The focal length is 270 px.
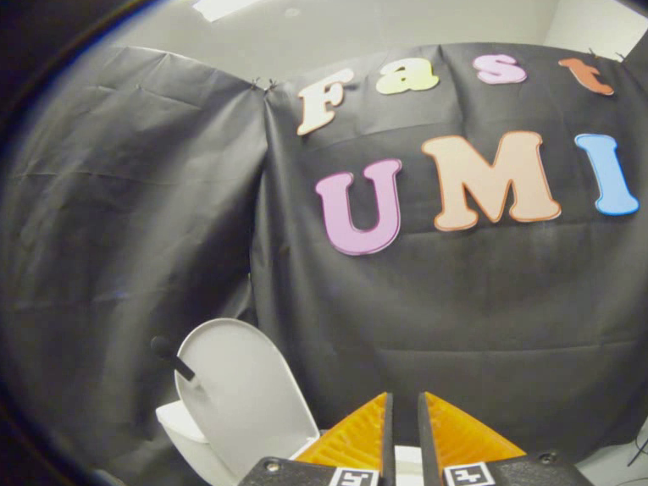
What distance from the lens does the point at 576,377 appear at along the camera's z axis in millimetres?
373

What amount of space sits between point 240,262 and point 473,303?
2.473 ft

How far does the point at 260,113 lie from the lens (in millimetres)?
1129

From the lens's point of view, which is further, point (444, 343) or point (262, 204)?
point (262, 204)

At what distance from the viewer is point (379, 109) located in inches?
33.80

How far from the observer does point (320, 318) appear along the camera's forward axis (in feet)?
2.75

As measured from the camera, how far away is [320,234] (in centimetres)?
91.2

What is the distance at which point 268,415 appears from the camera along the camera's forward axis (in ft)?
1.77

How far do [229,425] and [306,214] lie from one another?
770 millimetres

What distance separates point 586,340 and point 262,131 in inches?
57.00

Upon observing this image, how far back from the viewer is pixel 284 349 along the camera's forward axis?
33.05 inches

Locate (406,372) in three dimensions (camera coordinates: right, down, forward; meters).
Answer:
(0.206, 0.410, 0.645)

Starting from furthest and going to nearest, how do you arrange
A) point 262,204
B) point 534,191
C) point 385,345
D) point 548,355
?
point 262,204
point 385,345
point 534,191
point 548,355

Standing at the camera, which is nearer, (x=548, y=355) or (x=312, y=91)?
(x=548, y=355)

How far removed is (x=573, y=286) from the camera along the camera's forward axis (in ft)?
1.47

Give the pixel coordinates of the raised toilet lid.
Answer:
(244,389)

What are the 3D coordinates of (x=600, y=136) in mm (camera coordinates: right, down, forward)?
(743, -418, 421)

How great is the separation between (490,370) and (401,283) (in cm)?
36.5
